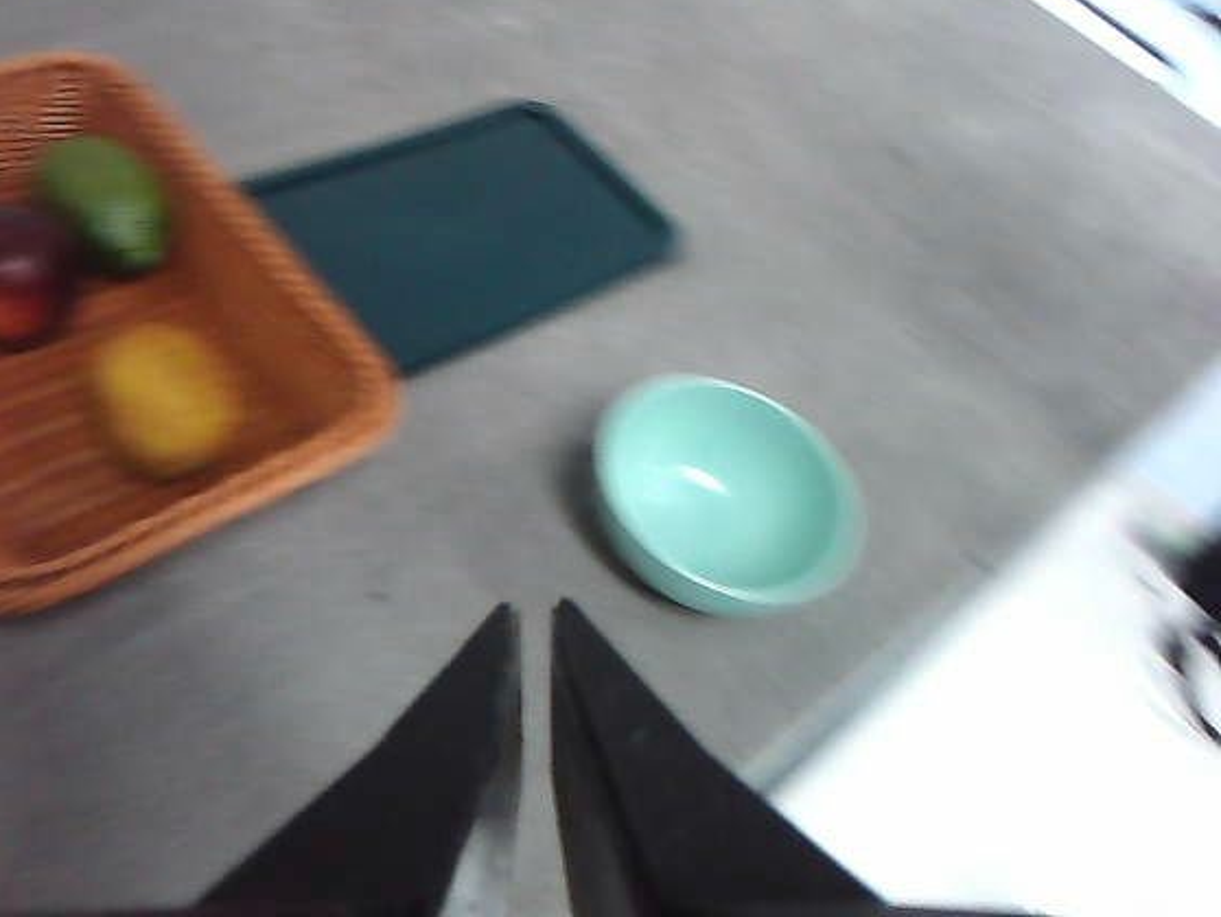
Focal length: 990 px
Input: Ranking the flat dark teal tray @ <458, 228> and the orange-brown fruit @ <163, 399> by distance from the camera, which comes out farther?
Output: the flat dark teal tray
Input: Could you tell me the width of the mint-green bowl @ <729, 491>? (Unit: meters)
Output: 0.123 m
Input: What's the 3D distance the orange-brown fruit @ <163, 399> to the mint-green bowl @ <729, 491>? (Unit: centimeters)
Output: 27.9 cm
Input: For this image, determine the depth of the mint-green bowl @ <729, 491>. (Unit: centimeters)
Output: 51.6 cm
